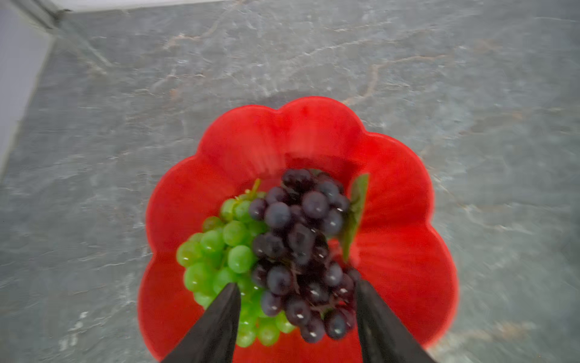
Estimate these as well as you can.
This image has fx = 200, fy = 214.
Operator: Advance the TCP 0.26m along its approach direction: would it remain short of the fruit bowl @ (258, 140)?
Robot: No
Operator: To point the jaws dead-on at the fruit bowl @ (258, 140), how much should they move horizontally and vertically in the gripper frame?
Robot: Left 0.034m, up 0.025m
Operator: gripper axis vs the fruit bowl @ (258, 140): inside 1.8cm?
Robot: No
